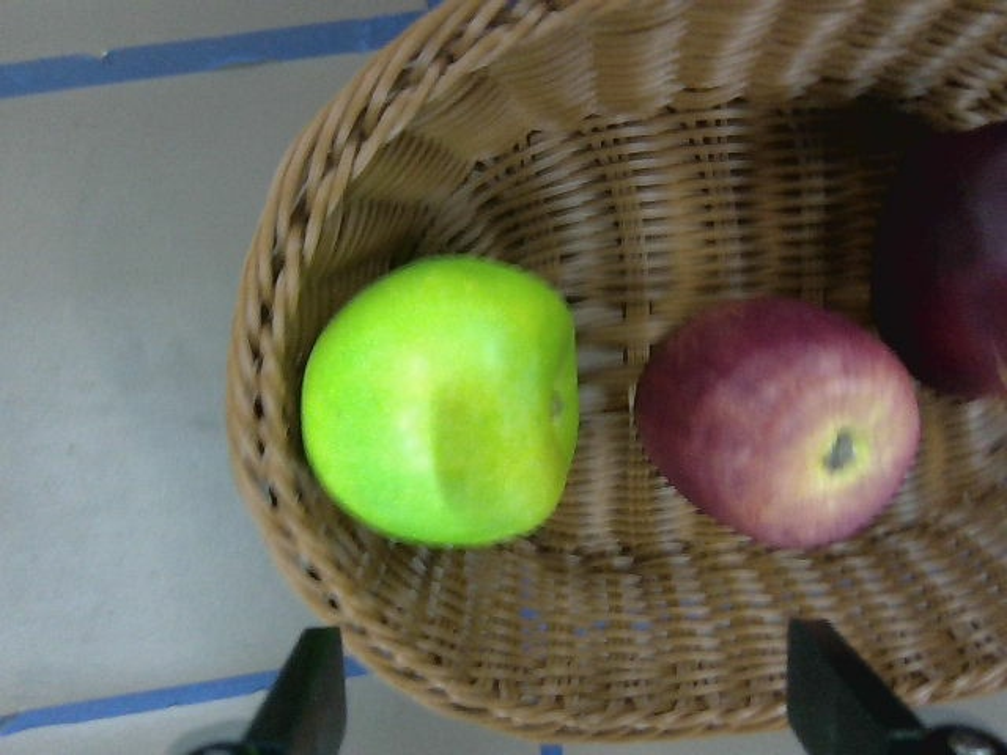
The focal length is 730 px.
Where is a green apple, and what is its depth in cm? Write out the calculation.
Position in the image: (441, 401)
Opposite edges: (439, 257), (439, 548)
Apparent size = 548 - 257 = 291 px
Actual size ~ 8.2 cm
Distance from the camera = focal length * actual size / apparent size = 730 * 8.2 / 291 = 20.6 cm
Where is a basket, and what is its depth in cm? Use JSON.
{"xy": [474, 93], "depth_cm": 19.4}
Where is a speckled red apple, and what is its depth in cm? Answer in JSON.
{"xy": [779, 422], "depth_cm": 20.5}
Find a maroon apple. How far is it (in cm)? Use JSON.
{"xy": [952, 268], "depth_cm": 20.8}
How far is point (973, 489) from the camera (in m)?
0.29
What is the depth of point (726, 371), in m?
0.21
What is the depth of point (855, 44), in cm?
21.8
